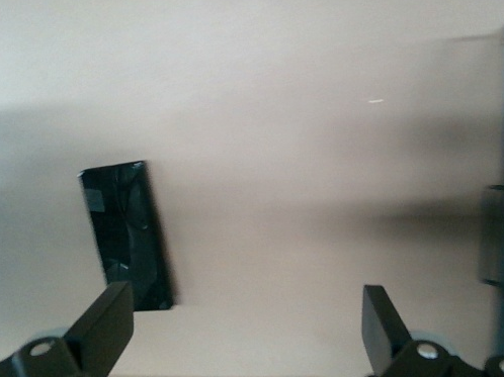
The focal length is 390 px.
Question: How wide is the phone located at (131, 241) where the fingers would close on it? A rough figure will do.
Answer: About 0.07m, judging by the image.

Question: Before I go further, how long is the phone located at (131, 241)? A rough figure will do.
Answer: Around 0.16m long.

Question: distance from camera to the phone located at (131, 241)? A rough figure will do.
Answer: Maybe 0.40m.

